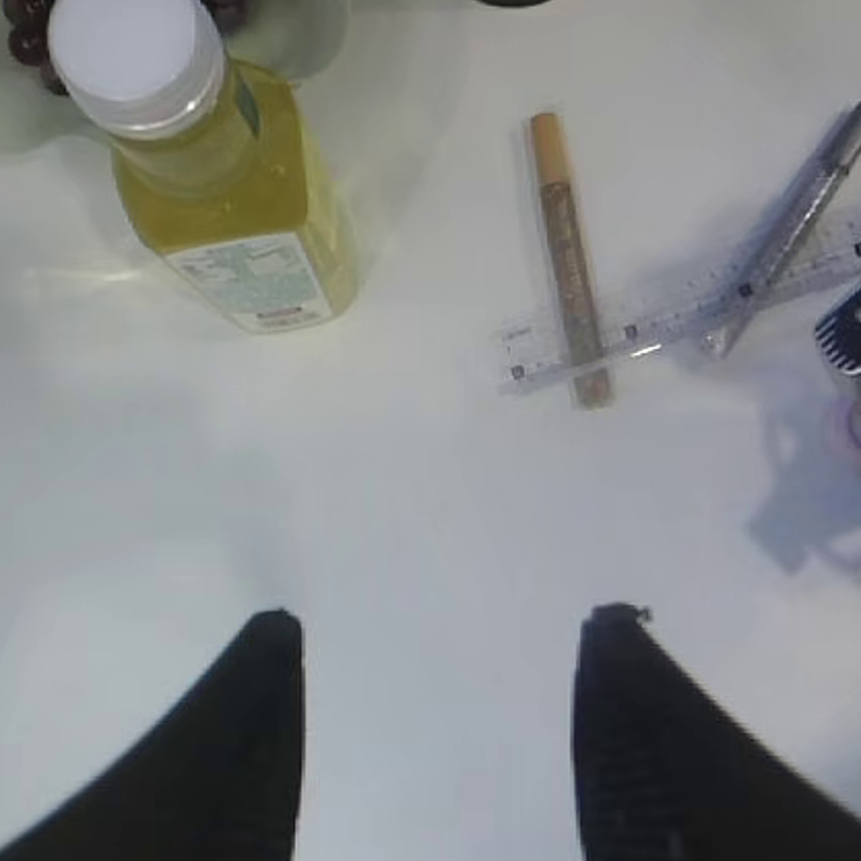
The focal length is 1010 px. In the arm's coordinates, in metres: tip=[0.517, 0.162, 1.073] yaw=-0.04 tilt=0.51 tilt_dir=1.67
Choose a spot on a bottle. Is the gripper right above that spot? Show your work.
Bottle: pixel (224, 188)
Where the gripper would land: (485, 591)
Gap right in the picture: about -0.074 m
Gap up in the picture: about 0.122 m
Picture right, in the arm's axes = (cos(yaw), sin(yaw)) = (cos(-0.04), sin(-0.04)) = (0.999, -0.040)
Picture up, in the arm's axes = (-sin(yaw), cos(yaw)) = (0.040, 0.999)
Move = gap right * picture right + gap up * picture up = -0.074 * (0.999, -0.040) + 0.122 * (0.040, 0.999) = (-0.069, 0.125) m
Target = tip + move = (0.517, 0.162) + (-0.069, 0.125) = (0.448, 0.287) m
Distance to move = sqrt((-0.069)^2 + 0.125^2) = 0.143 m
Lined up (within 0.02 m)? 0.143 >= 0.02, so no
